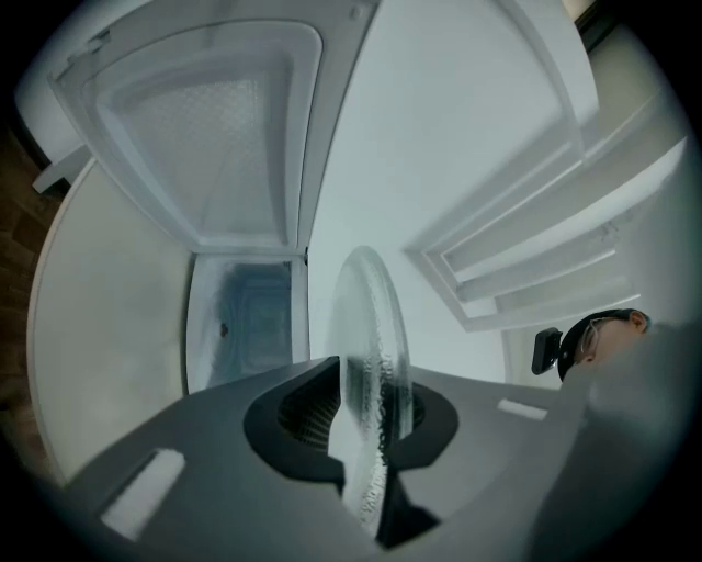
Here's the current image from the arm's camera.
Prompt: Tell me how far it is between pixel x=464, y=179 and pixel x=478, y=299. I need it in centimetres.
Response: Roughly 74.6 centimetres

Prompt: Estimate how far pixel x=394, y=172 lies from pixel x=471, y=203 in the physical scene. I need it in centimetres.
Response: Roughly 39.2 centimetres

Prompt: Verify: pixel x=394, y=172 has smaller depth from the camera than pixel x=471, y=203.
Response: Yes

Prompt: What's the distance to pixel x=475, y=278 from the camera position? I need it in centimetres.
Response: Roughly 86.7 centimetres

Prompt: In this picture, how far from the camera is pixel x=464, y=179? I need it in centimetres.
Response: Roughly 43.7 centimetres

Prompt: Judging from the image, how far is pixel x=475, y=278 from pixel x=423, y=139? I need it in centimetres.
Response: Roughly 87.1 centimetres

